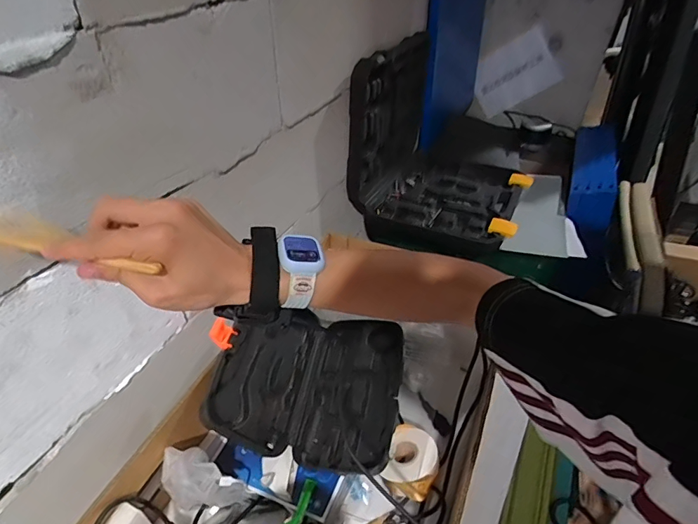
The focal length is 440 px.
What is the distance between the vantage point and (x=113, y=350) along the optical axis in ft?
1.772

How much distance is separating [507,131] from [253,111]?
127.7cm

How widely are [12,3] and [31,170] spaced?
13.6cm

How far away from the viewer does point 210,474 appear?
1.850ft

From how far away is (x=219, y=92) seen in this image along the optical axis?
1.926 feet

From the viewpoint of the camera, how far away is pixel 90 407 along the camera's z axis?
53.5 cm

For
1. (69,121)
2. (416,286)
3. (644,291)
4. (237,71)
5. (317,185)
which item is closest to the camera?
(416,286)

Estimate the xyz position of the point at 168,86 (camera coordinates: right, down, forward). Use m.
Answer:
(-0.216, -0.211, 0.522)

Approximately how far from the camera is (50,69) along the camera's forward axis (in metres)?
0.395

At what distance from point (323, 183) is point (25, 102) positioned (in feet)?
2.041

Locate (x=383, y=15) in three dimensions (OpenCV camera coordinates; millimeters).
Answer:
(84, -596, 1052)

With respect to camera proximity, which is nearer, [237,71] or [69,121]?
[69,121]

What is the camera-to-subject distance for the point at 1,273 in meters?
0.404

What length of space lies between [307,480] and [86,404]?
304 mm

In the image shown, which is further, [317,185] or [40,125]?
[317,185]

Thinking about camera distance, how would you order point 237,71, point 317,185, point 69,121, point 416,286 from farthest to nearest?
point 317,185, point 237,71, point 69,121, point 416,286

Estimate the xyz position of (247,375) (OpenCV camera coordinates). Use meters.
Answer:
(-0.151, 0.168, 0.646)

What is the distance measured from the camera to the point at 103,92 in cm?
44.8

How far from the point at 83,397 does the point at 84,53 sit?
385 millimetres

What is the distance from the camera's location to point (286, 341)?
0.720 m

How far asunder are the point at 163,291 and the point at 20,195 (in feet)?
0.675

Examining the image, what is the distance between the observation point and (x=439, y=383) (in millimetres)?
760

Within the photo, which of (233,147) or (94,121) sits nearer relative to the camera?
(94,121)
